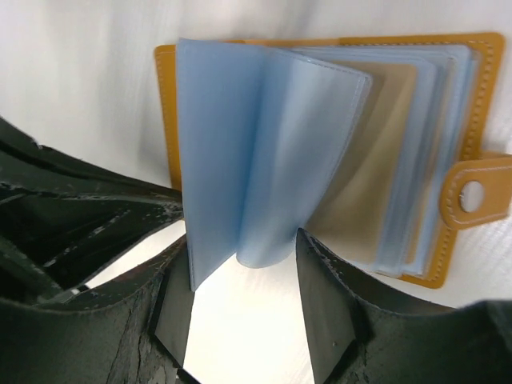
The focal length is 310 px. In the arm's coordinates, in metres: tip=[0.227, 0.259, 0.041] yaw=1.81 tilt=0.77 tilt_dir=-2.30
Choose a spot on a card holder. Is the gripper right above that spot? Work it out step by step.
Card holder: at (397, 187)
Where the gripper would land: (258, 230)
Offset right in the image ≈ 0.061 m
Offset up in the image ≈ 0.026 m
Image right, in the arm's axes = (cos(yaw), sin(yaw)) = (cos(1.81), sin(1.81)) = (-0.237, 0.972)
Image up, in the arm's axes = (-sin(yaw), cos(yaw)) = (-0.972, -0.237)
Move = offset right * image right + offset up * image up = 0.061 * (-0.237, 0.972) + 0.026 * (-0.972, -0.237) = (-0.040, 0.053) m
Goal = tip + move = (0.227, 0.259) + (-0.040, 0.053) = (0.187, 0.312) m
Length of the move = sqrt((-0.040)^2 + 0.053^2) = 0.066 m
Lined up (within 0.02 m)? 0.066 >= 0.02, so no
